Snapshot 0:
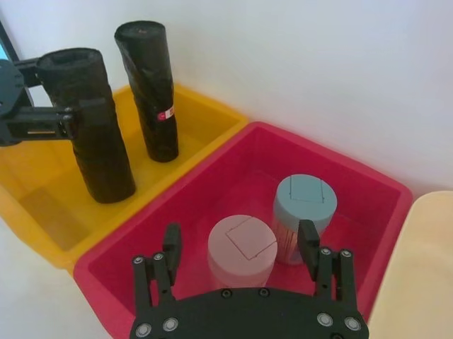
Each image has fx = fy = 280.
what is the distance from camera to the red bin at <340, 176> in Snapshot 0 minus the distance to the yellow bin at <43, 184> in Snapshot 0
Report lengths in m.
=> -0.045 m
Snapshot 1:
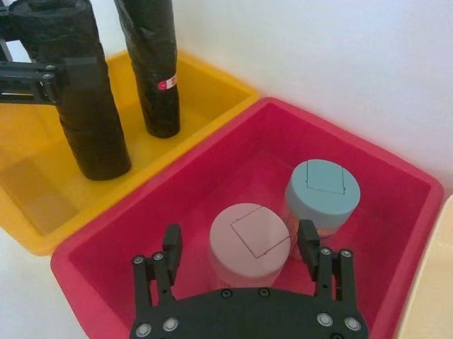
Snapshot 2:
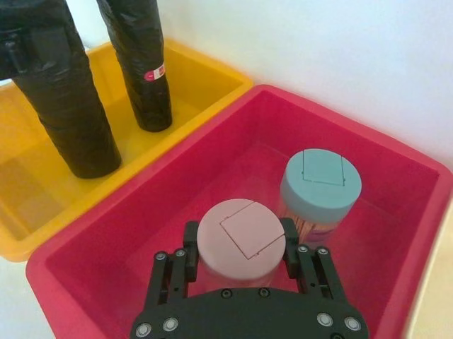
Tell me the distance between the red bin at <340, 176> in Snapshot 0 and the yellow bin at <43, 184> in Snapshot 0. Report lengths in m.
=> 0.340 m
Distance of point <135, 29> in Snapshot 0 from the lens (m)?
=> 0.271 m
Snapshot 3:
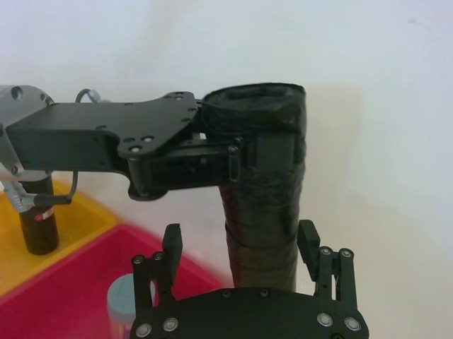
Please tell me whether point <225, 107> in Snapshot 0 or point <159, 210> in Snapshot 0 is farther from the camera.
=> point <225, 107> in Snapshot 0
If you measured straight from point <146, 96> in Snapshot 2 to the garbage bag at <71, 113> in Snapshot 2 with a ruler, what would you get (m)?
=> 0.084 m
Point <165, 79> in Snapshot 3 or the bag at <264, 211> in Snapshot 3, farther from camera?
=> point <165, 79> in Snapshot 3
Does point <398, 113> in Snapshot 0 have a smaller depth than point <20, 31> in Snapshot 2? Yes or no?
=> no
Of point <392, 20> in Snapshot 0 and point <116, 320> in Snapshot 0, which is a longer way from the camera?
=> point <392, 20> in Snapshot 0
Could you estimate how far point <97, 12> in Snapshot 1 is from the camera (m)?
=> 0.413 m
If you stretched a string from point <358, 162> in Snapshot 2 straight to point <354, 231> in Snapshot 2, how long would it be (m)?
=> 0.061 m
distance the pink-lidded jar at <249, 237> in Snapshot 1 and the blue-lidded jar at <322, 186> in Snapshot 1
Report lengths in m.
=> 0.067 m
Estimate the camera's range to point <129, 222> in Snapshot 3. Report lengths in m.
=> 0.421 m
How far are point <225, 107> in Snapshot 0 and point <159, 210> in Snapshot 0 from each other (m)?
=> 0.171 m
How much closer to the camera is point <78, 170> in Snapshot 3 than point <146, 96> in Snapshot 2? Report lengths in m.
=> 0.139 m
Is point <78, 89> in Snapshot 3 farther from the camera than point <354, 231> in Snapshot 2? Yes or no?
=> yes
